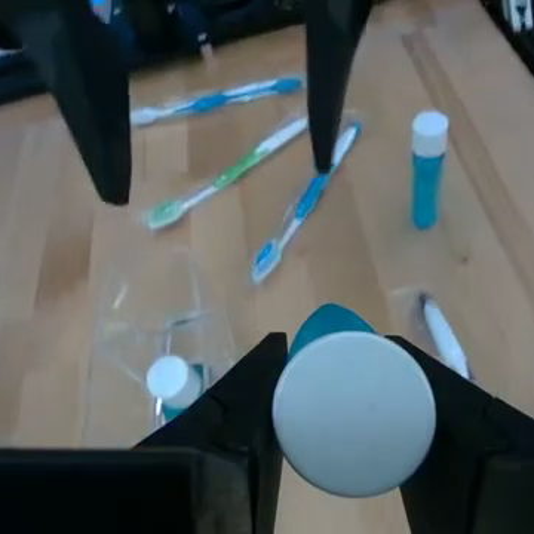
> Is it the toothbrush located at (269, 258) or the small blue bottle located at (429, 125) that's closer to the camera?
the small blue bottle
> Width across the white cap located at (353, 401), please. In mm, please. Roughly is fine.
23 millimetres
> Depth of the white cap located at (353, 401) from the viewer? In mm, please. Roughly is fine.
67 millimetres
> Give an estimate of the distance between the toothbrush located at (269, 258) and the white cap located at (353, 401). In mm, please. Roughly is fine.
306 millimetres
